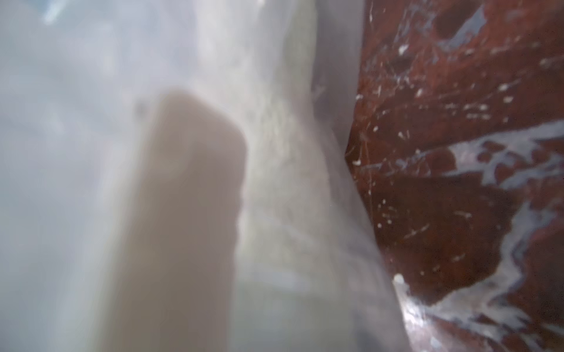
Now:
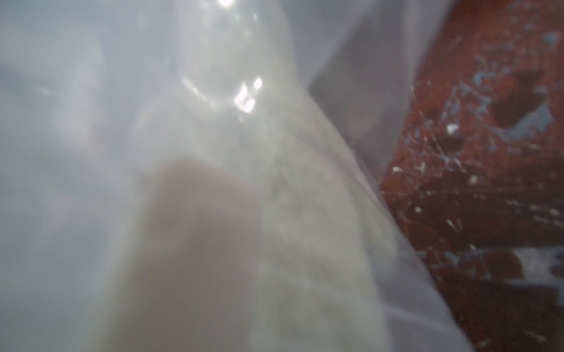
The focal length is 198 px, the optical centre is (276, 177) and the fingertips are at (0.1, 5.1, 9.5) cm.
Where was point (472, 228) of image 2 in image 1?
[417, 135]
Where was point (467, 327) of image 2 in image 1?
[412, 217]
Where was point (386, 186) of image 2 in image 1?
[350, 114]
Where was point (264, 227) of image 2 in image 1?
[249, 165]
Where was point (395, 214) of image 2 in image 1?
[358, 137]
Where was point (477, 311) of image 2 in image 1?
[420, 203]
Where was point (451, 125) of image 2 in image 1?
[402, 46]
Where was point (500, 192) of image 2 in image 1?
[440, 99]
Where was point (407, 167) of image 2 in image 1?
[367, 93]
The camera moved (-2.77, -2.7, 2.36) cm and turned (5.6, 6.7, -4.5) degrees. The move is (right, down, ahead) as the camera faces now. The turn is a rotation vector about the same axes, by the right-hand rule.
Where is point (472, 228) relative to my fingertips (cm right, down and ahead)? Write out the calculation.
Match in image 1: (417, 135)
Lens distortion: small
Corrected for the turn = (417, 135) rotated by (-5.6, -6.7, 4.5) degrees = (385, 166)
Parallax in x = 385 − 472 = -87 px
Pixels from centre = 385 − 276 = 109 px
Depth = (focal length × move right − pixels from centre × move ahead) ÷ parallax = (198 × (-2.77) − 109 × 2.36) ÷ (-87) = (-548.46 − 257.24) ÷ (-87) = -805.7 ÷ (-87) = 9.3 cm
Right of the camera ≈ 9.2 cm
Down from the camera ≈ 2.2 cm
Offset = (right, down, depth) − fingertips = (9.2, 2.2, 9.3) − (0.1, 5.1, 9.5) = (9.1, -2.9, -0.2) cm
Between the fingers? no
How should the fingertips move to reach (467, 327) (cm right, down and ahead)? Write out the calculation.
Match in image 1: (412, 217)
Lens distortion: small
Corrected for the turn = (412, 217) rotated by (-5.6, -6.7, 4.5) degrees = (379, 243)
Parallax in x = 379 − 467 = -88 px
Pixels from centre = 379 − 276 = 103 px
Depth = (focal length × move right − pixels from centre × move ahead) ÷ parallax = (198 × (-2.77) − 103 × 2.36) ÷ (-88) = (-548.46 − 243.08) ÷ (-88) = -791.54 ÷ (-88) = 9.0 cm
Right of the camera ≈ 8.7 cm
Down from the camera ≈ 6.4 cm
Offset = (right, down, depth) − fingertips = (8.7, 6.4, 9.0) − (0.1, 5.1, 9.5) = (8.6, 1.3, -0.5) cm
Between the fingers? no
